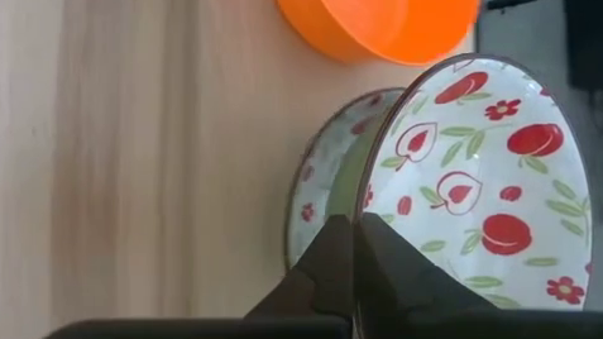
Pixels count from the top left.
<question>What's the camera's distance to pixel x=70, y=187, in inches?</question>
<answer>7.7</answer>
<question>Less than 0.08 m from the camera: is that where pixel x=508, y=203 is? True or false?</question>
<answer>False.</answer>
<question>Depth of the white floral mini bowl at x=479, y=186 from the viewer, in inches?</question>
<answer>6.3</answer>
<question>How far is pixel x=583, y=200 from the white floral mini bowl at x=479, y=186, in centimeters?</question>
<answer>3.6</answer>
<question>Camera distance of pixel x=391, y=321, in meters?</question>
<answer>0.070</answer>
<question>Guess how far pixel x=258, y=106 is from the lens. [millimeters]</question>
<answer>232</answer>
